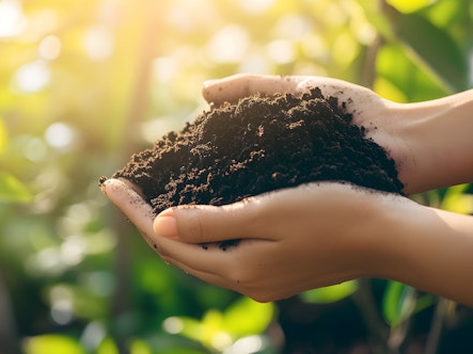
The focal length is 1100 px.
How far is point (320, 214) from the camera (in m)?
0.557
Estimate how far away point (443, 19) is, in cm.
71.3
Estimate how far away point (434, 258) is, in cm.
54.6
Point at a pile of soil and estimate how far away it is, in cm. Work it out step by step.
Position in the image: (261, 153)
Edges: (113, 176), (380, 146)
Apparent span = √((380 − 113)² + (176 − 146)²) = 269 px
Actual span ≈ 15.3 cm
Distance = focal length × actual span / apparent span = 1100 × 15.3 / 269 = 62.6 cm
